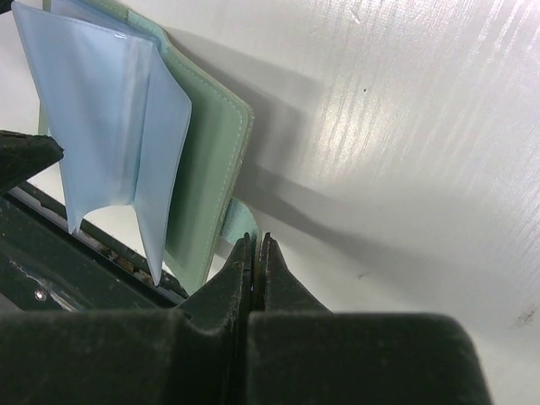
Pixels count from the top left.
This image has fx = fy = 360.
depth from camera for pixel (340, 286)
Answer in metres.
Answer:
0.169 metres
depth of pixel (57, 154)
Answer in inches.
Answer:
5.8 inches
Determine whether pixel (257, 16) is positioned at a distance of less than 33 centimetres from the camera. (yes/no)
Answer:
Yes
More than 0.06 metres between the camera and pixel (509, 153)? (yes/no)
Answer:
Yes
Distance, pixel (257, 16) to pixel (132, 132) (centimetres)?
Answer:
7.9 centimetres
